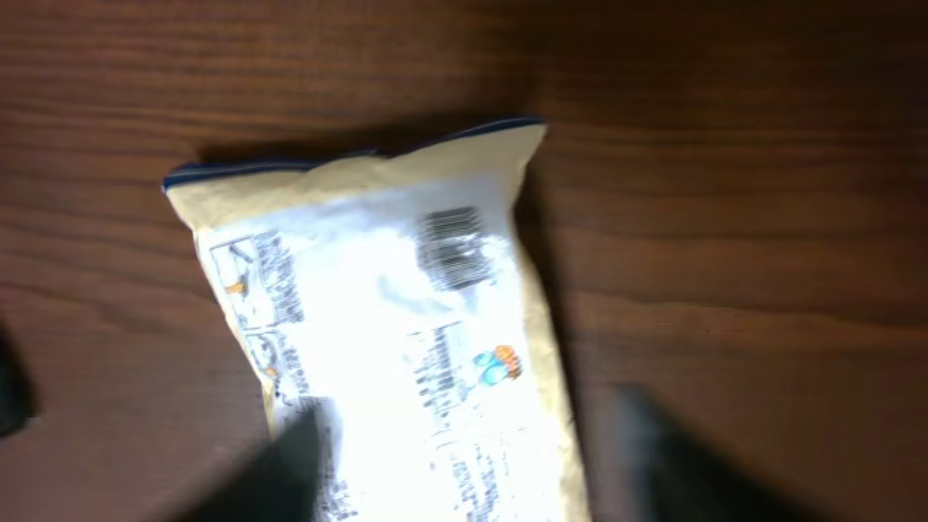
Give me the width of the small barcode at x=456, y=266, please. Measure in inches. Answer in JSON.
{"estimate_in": 0.7}
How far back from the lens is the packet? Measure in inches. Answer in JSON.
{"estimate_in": 6.0}
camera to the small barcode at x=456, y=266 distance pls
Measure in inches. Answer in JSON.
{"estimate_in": 5.9}
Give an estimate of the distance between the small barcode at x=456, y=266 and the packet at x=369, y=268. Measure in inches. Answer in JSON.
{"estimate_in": 1.1}
